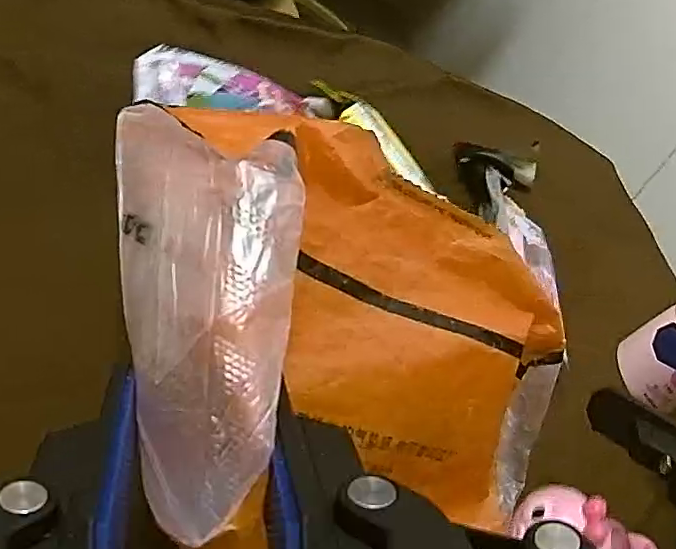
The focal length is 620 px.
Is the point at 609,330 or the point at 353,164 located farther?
the point at 609,330

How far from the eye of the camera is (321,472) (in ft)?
0.288

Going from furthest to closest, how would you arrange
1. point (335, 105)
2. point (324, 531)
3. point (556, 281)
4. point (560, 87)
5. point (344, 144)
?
point (560, 87) → point (556, 281) → point (335, 105) → point (344, 144) → point (324, 531)

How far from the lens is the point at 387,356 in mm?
157

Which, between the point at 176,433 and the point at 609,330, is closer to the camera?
the point at 176,433

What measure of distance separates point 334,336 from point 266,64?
201 mm

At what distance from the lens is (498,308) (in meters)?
0.183

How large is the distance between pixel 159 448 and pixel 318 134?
0.094 meters

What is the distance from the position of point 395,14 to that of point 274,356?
5.740 feet

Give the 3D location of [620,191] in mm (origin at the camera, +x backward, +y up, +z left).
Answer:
(-508, 68, -258)

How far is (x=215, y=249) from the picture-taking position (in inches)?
4.05

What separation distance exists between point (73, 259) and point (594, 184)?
1.363 ft

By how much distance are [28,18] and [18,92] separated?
5.4 cm

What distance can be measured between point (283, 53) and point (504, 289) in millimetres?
196

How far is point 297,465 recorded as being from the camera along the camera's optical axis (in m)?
0.089

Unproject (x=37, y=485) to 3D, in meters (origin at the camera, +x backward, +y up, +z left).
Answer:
(-0.072, -0.029, 0.039)

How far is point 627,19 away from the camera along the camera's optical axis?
0.899 metres

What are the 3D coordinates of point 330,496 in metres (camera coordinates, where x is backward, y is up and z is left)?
(-0.083, -0.031, 0.000)

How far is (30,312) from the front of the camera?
6.42 inches

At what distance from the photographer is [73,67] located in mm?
233

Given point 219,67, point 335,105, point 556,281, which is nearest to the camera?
point 219,67

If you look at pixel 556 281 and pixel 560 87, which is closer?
pixel 556 281

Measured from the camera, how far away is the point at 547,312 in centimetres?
18.9
